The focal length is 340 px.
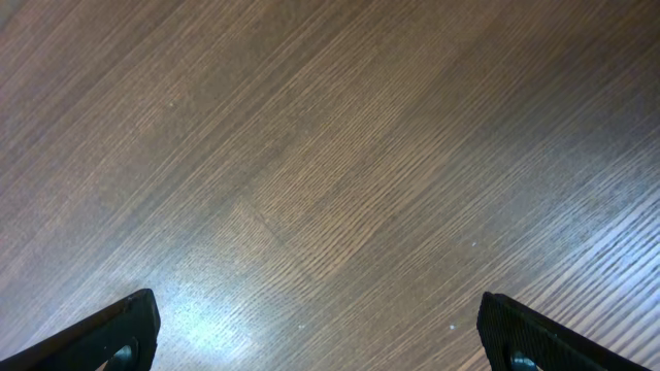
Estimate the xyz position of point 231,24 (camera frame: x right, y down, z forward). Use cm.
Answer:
(-8.5, -14.2, 29.5)

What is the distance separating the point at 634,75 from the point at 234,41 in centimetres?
32.2

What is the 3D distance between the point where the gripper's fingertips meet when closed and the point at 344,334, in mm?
197

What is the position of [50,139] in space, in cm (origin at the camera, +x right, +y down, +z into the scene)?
(-26.1, -4.2, 31.3)

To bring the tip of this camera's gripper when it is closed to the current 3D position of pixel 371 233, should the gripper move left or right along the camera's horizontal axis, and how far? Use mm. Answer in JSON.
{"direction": "right", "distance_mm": 36}

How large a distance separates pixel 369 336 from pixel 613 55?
29.0 centimetres

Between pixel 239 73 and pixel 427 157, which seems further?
pixel 239 73

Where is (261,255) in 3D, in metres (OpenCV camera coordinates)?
(-0.055, 0.060, 0.282)

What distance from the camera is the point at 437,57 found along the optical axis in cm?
27.2

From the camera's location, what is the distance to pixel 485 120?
0.870 feet

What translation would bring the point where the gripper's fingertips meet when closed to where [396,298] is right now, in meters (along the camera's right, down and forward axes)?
(0.056, 0.057, 0.172)

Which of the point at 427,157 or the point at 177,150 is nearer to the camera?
the point at 427,157

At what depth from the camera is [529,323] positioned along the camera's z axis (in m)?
0.07

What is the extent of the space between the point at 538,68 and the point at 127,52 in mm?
356

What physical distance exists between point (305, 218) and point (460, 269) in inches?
5.10

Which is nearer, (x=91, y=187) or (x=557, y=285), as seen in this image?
(x=557, y=285)

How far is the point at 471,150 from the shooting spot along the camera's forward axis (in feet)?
0.87

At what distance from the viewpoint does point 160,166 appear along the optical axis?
0.30 metres

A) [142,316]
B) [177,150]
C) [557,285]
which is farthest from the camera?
[177,150]

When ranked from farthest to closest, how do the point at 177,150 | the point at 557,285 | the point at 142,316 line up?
the point at 177,150 > the point at 557,285 > the point at 142,316

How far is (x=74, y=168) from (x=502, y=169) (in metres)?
0.38

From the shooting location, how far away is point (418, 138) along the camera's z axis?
0.27 m

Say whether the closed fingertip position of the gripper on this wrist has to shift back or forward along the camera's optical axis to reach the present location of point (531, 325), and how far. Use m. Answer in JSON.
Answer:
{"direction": "back", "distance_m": 0.022}

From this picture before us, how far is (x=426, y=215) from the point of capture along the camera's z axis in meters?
0.27

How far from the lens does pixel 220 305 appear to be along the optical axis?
285 millimetres

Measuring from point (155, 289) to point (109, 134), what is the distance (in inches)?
5.78

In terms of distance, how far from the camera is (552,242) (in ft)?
0.83
